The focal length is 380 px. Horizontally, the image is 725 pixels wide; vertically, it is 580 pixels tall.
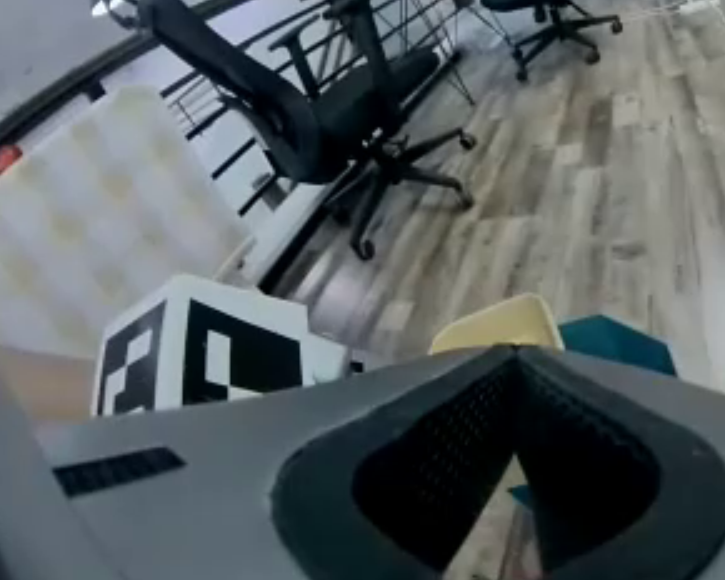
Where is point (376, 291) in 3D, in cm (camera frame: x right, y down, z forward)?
(4.1, 0.4, 120.8)

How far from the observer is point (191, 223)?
0.500 metres

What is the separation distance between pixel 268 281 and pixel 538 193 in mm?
1133

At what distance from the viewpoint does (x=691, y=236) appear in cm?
61.3

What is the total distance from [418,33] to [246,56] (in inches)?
92.75

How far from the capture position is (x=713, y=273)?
544 mm

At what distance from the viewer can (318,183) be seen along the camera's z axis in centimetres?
118.0

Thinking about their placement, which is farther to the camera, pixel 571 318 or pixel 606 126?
pixel 606 126

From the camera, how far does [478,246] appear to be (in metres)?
1.044

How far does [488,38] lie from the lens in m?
2.254

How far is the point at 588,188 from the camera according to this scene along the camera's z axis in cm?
89.4

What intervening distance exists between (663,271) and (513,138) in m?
0.859

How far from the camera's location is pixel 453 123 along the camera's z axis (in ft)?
5.474

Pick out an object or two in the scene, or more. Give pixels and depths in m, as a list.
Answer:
- trash bin (621, 343): 0.387 m

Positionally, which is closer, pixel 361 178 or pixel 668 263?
pixel 668 263

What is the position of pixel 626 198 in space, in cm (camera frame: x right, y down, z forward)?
(65.9, -20.1, 78.6)

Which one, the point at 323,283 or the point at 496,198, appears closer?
the point at 496,198

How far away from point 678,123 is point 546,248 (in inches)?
23.95
